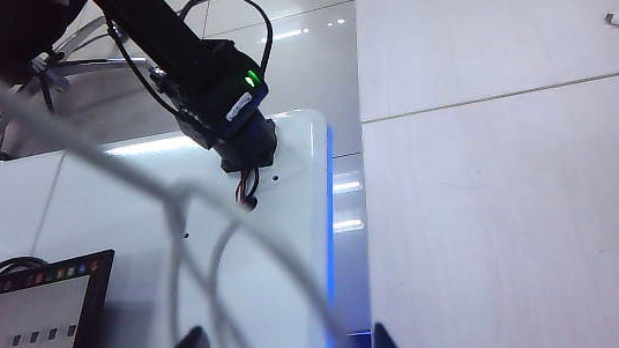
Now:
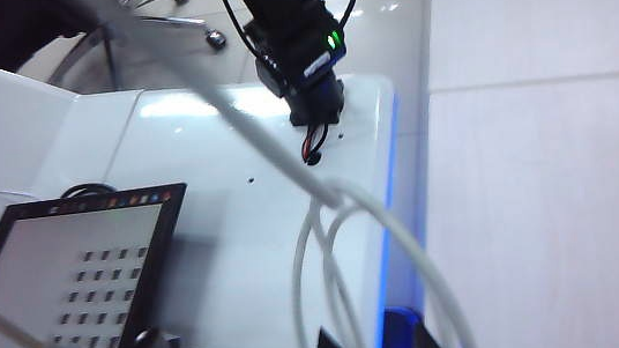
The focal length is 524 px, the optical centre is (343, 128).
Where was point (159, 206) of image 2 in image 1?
[87, 277]
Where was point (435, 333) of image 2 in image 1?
out of view
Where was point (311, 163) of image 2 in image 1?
[247, 210]
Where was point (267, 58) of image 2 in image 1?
[186, 110]
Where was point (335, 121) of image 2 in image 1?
[268, 163]
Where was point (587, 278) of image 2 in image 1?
[529, 301]
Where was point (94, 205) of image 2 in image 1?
[20, 282]
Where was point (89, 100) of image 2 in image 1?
[13, 165]
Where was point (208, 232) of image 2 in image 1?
[144, 298]
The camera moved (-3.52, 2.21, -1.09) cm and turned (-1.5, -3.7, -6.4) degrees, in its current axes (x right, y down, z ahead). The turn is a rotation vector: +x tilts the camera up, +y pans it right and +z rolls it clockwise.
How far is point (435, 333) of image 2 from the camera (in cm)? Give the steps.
Same point in image 1: out of view, so can't triangulate
Depth by eye ≈ 41.7 cm
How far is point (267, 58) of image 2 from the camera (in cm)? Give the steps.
Same point in image 1: (186, 110)
Lens distortion: small
Corrected for the turn = (186, 110) rotated by (1.5, 3.7, 6.4) degrees = (226, 81)
Disparity in x = 226 - 267 = -41 px
Pixels from centre = 226 - 343 = -117 px
Depth = (focal length · move right - pixels from centre · move ahead) / disparity = (524 · (-3.52) - (-117) · (-1.09)) / (-41) = (-1844.48 - 127.53) / (-41) = -1972.01 / (-41) = 48.1 cm
